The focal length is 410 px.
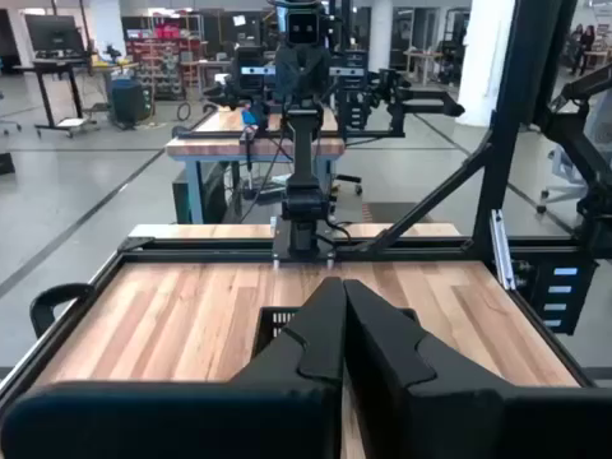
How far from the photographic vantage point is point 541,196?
3.255m

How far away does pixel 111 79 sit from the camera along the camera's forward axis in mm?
4856

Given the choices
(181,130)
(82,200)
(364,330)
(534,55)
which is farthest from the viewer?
(82,200)

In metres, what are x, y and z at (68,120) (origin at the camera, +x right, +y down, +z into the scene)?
(-2.982, -1.367, 5.129)

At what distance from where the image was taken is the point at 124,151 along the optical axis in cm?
454.5

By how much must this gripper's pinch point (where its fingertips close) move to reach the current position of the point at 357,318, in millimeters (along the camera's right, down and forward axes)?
(1, -2, -26)

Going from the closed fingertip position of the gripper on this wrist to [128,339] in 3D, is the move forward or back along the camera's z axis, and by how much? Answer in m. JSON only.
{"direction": "forward", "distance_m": 0.510}

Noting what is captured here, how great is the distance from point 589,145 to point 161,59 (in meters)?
5.063

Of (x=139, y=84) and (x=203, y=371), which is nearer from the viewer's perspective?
(x=203, y=371)

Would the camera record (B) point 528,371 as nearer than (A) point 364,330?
No

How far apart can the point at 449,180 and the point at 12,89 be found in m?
6.226

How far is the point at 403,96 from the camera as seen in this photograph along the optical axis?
178.3 centimetres

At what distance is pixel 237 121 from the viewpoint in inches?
82.17

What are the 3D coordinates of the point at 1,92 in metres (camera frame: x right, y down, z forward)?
(-3.745, -1.688, 5.017)

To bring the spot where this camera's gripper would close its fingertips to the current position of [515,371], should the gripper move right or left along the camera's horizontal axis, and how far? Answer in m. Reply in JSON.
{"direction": "right", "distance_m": 0.276}

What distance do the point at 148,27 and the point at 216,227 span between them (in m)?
4.807

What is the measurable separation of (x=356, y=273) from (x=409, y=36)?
484.7 cm

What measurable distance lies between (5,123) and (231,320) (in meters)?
5.701

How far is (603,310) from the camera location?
6.893 ft

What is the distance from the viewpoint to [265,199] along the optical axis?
2538mm

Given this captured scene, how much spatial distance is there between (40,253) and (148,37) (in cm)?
334.5

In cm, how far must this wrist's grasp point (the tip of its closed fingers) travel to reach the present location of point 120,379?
53.8

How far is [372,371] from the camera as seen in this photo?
7.4cm

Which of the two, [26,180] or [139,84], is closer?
[26,180]

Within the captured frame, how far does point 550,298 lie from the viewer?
2.814ft

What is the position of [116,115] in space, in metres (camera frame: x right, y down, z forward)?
(-2.317, -1.396, 5.021)

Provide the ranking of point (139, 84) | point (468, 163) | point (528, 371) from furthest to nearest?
point (139, 84), point (468, 163), point (528, 371)
